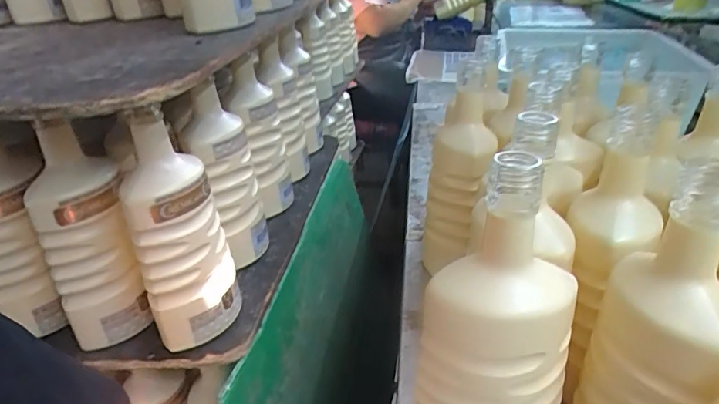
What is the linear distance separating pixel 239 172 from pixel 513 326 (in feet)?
1.17

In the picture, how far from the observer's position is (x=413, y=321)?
0.54m

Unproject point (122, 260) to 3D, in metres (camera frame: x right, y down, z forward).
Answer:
(-0.227, 0.056, 0.488)

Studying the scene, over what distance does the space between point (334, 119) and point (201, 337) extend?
0.75 metres

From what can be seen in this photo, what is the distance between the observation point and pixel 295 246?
64.2 centimetres

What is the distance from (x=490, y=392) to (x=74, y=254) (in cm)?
37.5

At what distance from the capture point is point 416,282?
60.3 centimetres

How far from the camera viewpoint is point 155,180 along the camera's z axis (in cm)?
43.2

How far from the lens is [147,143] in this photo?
0.43 m

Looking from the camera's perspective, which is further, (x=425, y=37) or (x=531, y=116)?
(x=425, y=37)

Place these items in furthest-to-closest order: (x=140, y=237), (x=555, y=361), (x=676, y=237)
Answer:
1. (x=140, y=237)
2. (x=555, y=361)
3. (x=676, y=237)

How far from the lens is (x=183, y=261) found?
466 millimetres

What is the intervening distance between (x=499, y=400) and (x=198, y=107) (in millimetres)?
391

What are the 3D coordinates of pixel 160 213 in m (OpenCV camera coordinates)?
(-0.170, 0.010, 0.436)

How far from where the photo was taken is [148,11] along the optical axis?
0.65m

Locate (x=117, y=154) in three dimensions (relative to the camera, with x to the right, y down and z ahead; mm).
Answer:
(-252, -49, 531)

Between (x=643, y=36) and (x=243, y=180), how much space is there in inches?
21.01

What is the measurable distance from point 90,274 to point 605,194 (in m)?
0.46

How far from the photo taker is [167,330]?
1.598 ft

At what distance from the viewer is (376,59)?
1208 millimetres

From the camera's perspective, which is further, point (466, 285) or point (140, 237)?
point (140, 237)

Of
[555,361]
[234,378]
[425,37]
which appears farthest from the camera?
[425,37]

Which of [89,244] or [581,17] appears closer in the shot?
[89,244]
